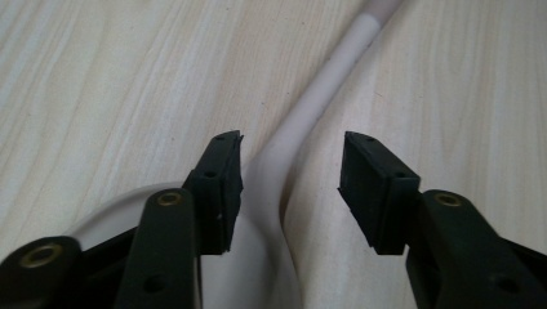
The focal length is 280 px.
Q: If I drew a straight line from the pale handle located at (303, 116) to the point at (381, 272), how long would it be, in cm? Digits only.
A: 8.3
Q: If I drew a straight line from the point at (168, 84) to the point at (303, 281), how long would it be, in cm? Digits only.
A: 11.6
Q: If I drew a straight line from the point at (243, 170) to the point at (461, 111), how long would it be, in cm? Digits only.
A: 12.4
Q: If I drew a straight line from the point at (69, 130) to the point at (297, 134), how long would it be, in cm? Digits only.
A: 11.0
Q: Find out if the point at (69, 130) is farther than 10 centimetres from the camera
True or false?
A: true
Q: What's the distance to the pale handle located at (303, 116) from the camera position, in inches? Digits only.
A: 5.7
